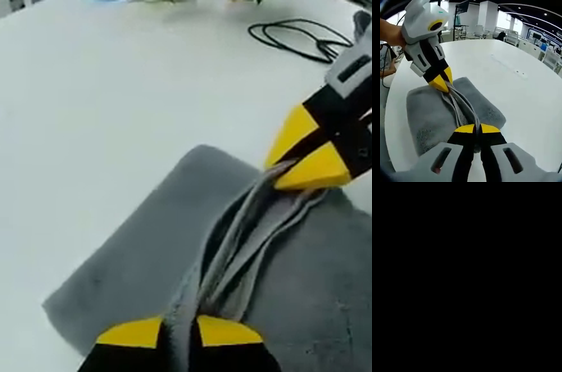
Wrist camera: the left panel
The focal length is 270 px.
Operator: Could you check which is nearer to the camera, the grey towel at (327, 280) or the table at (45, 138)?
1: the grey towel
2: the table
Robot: 1
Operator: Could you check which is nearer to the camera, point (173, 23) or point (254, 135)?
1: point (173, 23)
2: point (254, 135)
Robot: 2
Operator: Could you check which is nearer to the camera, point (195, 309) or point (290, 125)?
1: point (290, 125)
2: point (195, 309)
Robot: 2
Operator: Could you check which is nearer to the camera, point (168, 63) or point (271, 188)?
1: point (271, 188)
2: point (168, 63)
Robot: 1
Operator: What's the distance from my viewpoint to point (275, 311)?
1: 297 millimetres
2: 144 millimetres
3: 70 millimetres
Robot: 2
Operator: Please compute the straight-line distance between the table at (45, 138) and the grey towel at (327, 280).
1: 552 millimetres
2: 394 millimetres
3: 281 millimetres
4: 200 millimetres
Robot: 3
